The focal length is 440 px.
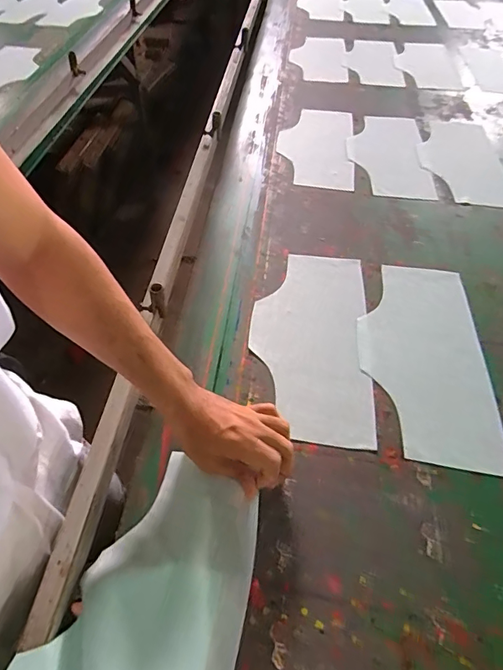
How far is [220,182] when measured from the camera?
0.847 metres

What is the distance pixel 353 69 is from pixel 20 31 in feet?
3.287

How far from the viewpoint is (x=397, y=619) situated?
17.63 inches

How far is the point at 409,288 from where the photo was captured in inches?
27.43

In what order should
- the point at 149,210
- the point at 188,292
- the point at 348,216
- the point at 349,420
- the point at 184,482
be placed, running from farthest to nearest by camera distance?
the point at 149,210 → the point at 348,216 → the point at 188,292 → the point at 349,420 → the point at 184,482

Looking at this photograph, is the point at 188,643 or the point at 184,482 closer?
the point at 188,643

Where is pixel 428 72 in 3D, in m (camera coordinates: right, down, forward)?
(0.502, -0.752, 1.222)

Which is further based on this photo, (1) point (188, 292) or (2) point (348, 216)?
(2) point (348, 216)

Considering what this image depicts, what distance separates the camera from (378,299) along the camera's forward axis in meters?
0.680

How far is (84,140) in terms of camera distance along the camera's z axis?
59.95 inches

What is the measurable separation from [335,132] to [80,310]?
2.604ft

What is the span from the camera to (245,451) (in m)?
0.464

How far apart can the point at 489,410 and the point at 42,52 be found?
1391mm

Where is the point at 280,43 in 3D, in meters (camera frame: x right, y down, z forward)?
(0.088, -0.881, 1.250)

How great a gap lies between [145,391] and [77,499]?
0.152 meters

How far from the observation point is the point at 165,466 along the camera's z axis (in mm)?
518

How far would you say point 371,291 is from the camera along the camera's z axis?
2.269 feet

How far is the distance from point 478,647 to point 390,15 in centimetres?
174.8

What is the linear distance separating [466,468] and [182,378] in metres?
0.340

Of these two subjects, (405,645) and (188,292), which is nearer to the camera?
(405,645)

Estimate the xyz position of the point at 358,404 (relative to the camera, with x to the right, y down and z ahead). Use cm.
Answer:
(13.3, 8.5, 57.1)

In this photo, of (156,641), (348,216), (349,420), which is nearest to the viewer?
(156,641)

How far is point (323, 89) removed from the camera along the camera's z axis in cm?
110.1
